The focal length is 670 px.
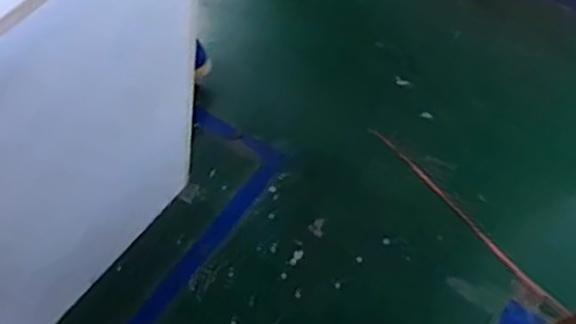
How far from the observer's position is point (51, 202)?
121.4 centimetres

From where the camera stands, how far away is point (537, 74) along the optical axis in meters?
2.264

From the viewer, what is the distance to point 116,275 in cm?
156.5

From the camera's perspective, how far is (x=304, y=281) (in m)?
1.675

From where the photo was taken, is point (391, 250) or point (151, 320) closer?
point (151, 320)

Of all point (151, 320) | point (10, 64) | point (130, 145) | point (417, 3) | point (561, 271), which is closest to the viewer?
point (10, 64)

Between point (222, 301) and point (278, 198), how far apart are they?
31.8cm

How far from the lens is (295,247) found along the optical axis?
1708 mm

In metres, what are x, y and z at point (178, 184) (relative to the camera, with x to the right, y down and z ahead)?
(-0.278, 0.058, 1.668)

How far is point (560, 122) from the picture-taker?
2189 millimetres

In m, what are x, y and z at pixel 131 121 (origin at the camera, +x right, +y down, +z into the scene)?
(-0.307, -0.079, 1.274)

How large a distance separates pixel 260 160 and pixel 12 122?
93.0 centimetres

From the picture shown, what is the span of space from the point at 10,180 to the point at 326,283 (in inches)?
34.71

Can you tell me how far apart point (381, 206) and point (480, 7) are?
94.3 centimetres

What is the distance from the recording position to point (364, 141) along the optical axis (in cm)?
194.5

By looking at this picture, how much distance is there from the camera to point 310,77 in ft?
7.000

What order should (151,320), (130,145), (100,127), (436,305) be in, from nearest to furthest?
(100,127) → (130,145) → (151,320) → (436,305)

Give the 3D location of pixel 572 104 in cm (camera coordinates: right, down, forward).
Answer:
(83.1, -17.5, 220.7)

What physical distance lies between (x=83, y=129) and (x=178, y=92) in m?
0.262

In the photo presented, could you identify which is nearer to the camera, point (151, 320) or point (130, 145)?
point (130, 145)

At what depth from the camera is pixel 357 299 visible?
5.512ft

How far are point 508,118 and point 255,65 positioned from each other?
79.5 centimetres
